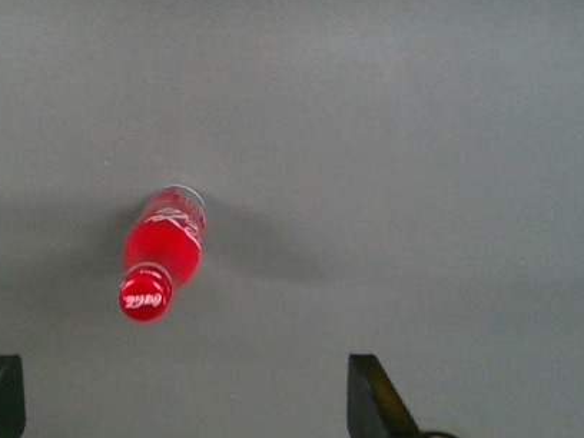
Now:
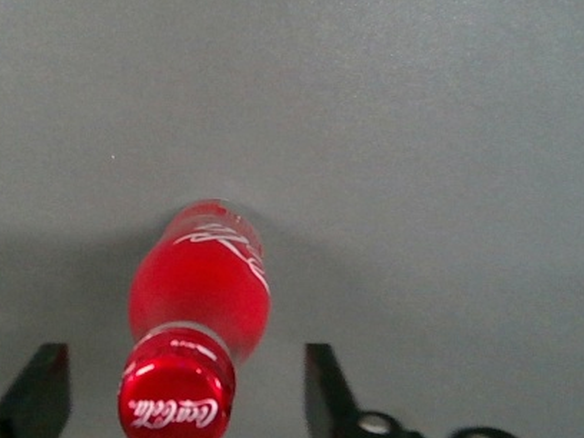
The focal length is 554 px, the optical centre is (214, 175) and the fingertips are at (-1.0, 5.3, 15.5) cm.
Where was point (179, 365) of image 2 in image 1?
[143, 282]
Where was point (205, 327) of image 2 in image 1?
[157, 265]
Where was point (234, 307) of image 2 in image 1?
[176, 255]
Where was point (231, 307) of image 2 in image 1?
[174, 256]
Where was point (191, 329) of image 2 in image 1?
[149, 267]
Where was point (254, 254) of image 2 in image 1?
[191, 224]
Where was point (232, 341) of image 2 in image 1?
[173, 273]
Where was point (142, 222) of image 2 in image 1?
[128, 203]
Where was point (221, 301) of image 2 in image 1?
[168, 252]
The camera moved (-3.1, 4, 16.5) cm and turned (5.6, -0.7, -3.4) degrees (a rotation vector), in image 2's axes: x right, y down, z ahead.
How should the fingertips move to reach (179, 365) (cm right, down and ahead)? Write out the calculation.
Same point in image 1: (143, 282)
Lens distortion: small
Without the rotation = (143, 282) rotated by (-5.6, 0.7, 3.4) degrees = (140, 335)
Shift in x = 140 − 179 = -39 px
Pixels from centre = 140 − 214 = -74 px
Depth = (focal length × move right − pixels from centre × move ahead) ÷ shift = (554 × (-3.1) − (-74) × 16.5) ÷ (-39) = (-1717.4 − (-1221)) ÷ (-39) = -496.4 ÷ (-39) = 12.7 cm
Right of the camera = (x − centre x) × depth ÷ focal length = (179 − 214) × 12.7 ÷ 554 = -0.8 cm
Down from the camera = (y − centre y) × depth ÷ focal length = (365 − 175) × 12.7 ÷ 554 = 4.4 cm
Offset = (right, down, depth) − fingertips = (-0.8, 4.4, 12.7) − (-1.0, 5.3, 15.5) = (0.2, -0.9, -2.8) cm
Would closing now pinch that exact spot? maybe
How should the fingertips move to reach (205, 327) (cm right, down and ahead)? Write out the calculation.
Same point in image 1: (157, 265)
Lens distortion: small
Without the rotation = (157, 265) rotated by (-5.6, 0.7, 3.4) degrees = (156, 318)
Shift in x = 156 − 205 = -49 px
Pixels from centre = 156 − 214 = -58 px
Depth = (focal length × move right − pixels from centre × move ahead) ÷ shift = (554 × (-3.1) − (-58) × 16.5) ÷ (-49) = (-1717.4 − (-957)) ÷ (-49) = -760.4 ÷ (-49) = 15.5 cm
Right of the camera = (x − centre x) × depth ÷ focal length = (205 − 214) × 15.5 ÷ 554 = -0.3 cm
Down from the camera = (y − centre y) × depth ÷ focal length = (327 − 175) × 15.5 ÷ 554 = 4.3 cm
Offset = (right, down, depth) − fingertips = (-0.3, 4.3, 15.5) − (-1.0, 5.3, 15.5) = (0.7, -1.0, 0.0) cm
Would closing now pinch that exact spot? yes
